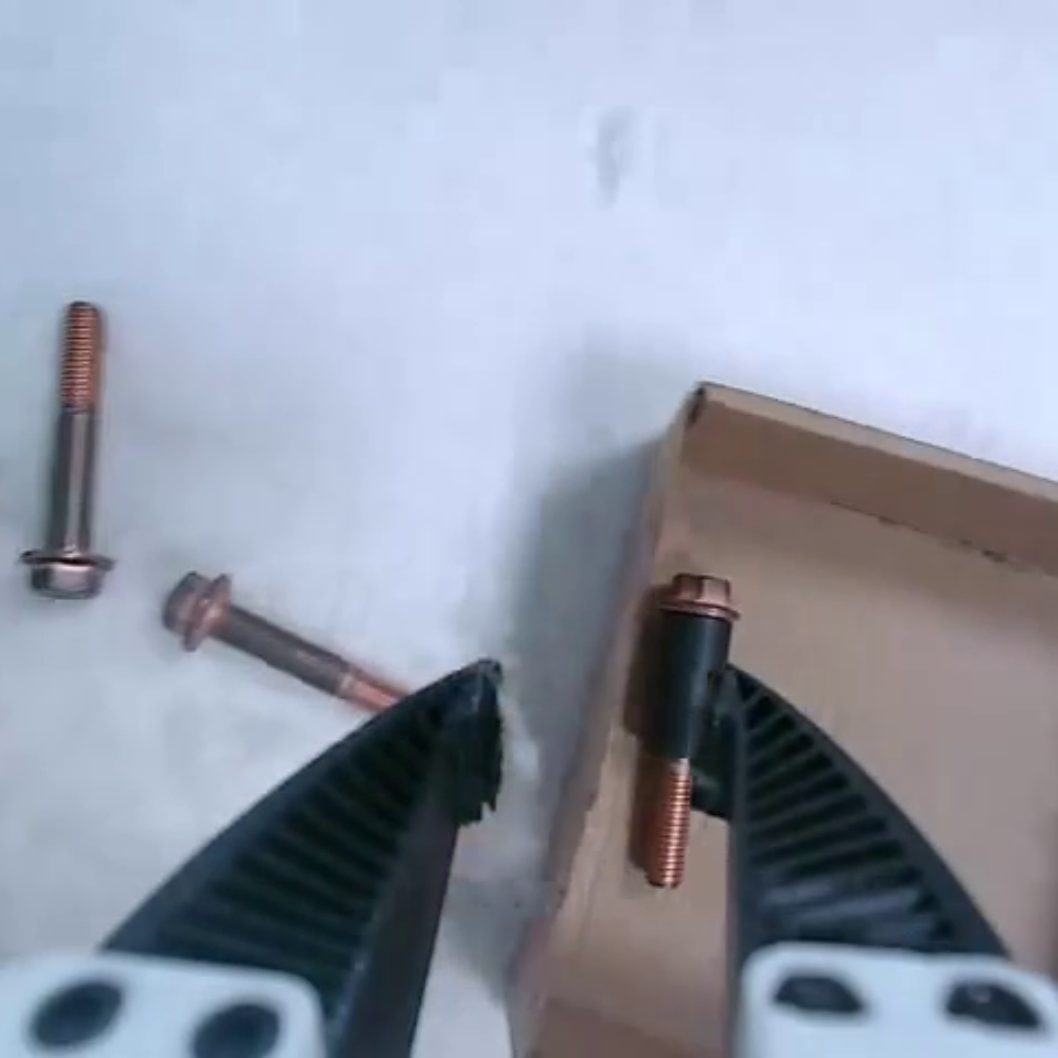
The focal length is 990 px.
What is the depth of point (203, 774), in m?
0.24
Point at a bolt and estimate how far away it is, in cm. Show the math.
Position in the image: (67, 571)
Edges: (67, 309), (67, 598)
Apparent span = 598 − 309 = 289 px
Physical span ≈ 7.0 cm
Depth = focal length × physical span / apparent span = 990 × 7.0 / 289 = 24.0 cm
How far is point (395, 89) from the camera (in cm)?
26.1
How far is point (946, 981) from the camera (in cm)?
7.6
